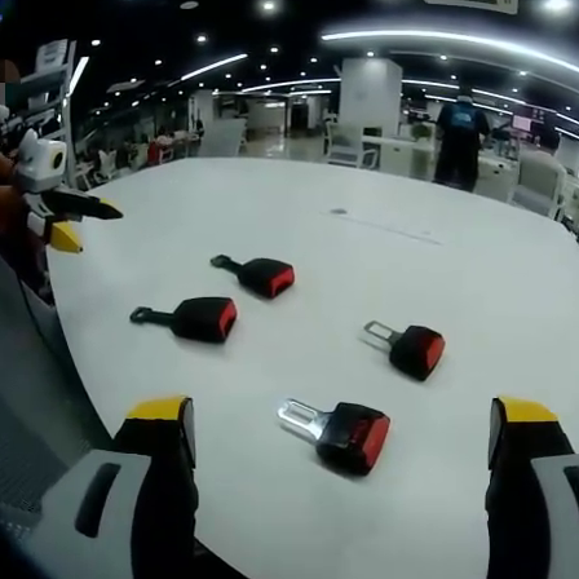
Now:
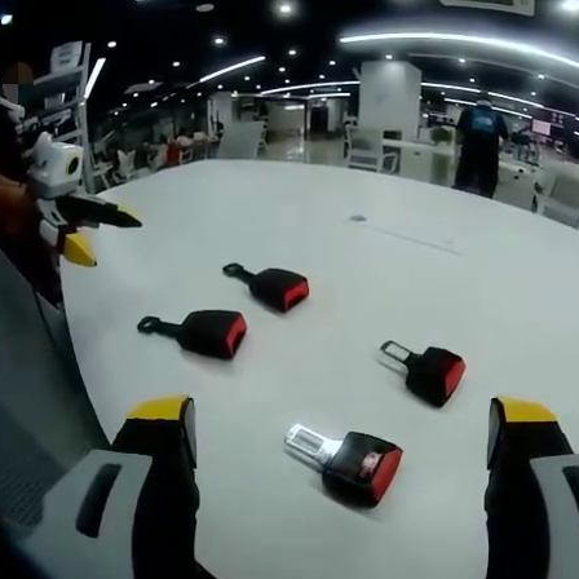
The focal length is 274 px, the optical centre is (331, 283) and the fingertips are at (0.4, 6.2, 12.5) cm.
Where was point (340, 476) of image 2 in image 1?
[333, 444]
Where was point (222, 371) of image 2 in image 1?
[215, 354]
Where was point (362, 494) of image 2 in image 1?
[355, 461]
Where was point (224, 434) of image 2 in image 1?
[219, 414]
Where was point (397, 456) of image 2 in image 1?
[385, 424]
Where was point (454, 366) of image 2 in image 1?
[434, 342]
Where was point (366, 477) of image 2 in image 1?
[357, 444]
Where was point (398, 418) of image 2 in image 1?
[383, 389]
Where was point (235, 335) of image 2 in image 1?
[227, 320]
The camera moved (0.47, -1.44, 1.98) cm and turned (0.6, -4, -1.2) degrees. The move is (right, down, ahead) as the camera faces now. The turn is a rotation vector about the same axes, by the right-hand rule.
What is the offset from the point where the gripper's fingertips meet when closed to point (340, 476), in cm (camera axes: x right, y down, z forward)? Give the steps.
Same point in image 1: (333, 444)
Lens distortion: too large to triangulate
Depth ~ 15.7 cm
Right of the camera ~ 0.6 cm
Down from the camera ~ 13.6 cm
Offset = (right, down, depth) - fingertips = (0.6, 13.6, 15.7) - (0.4, 6.2, 12.5) = (0.2, 7.4, 3.2) cm
Between the fingers? no
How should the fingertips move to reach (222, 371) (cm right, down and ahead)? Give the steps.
Same point in image 1: (215, 354)
Lens distortion: too large to triangulate
Depth ~ 26.8 cm
Right of the camera ~ -11.7 cm
Down from the camera ~ 9.5 cm
Offset = (right, down, depth) - fingertips = (-11.7, 9.5, 26.8) - (0.4, 6.2, 12.5) = (-12.1, 3.3, 14.3) cm
Between the fingers? no
